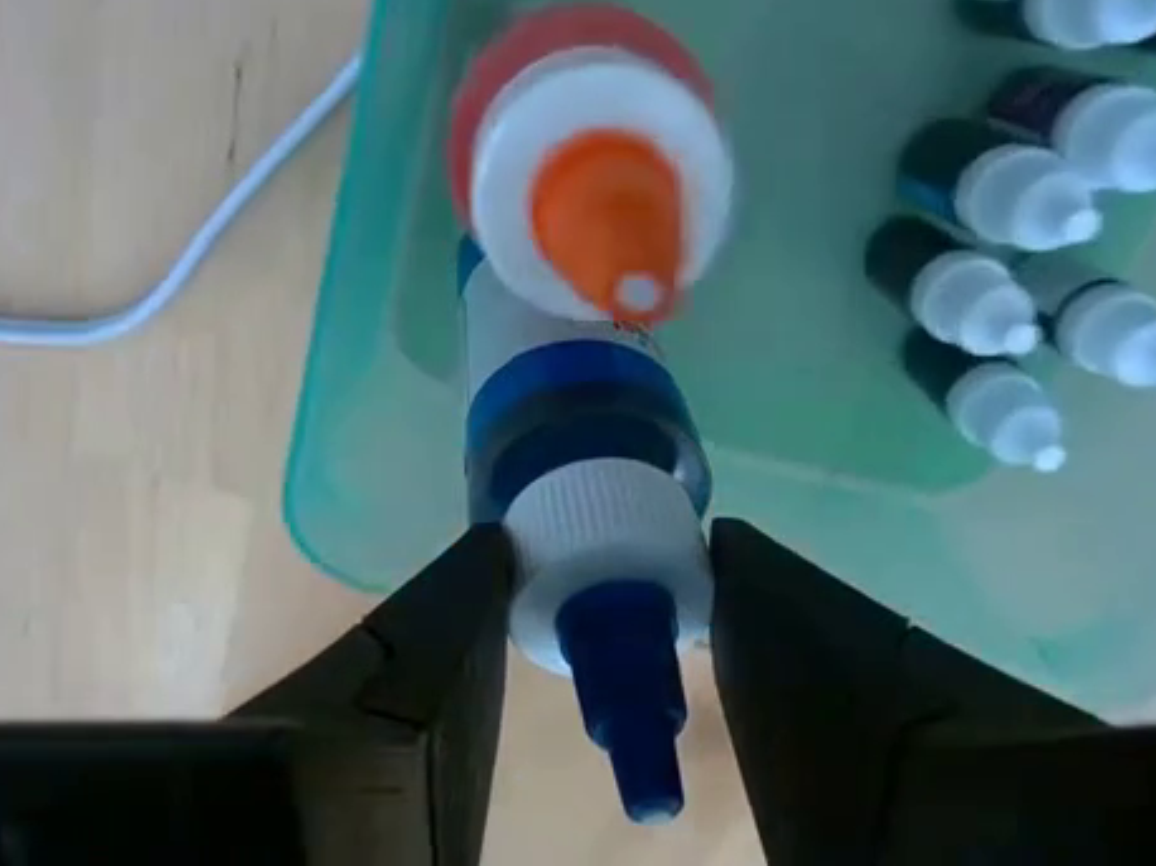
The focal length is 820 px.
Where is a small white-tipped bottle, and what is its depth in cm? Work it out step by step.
Pixel: (1114, 334)
Edge pixels: (1087, 370), (1129, 286)
Size in pixels = √((1129 - 1087)² + (370 - 286)²) = 94 px
True size ≈ 1.9 cm
Depth = focal length × true size / size in pixels = 820 × 1.9 / 94 = 16.6 cm
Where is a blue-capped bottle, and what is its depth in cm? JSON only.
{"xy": [586, 460], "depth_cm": 10.2}
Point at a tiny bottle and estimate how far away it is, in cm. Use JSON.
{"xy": [983, 183], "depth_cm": 15.3}
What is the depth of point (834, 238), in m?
0.19
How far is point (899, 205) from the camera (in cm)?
18.6
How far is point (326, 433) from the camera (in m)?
0.21
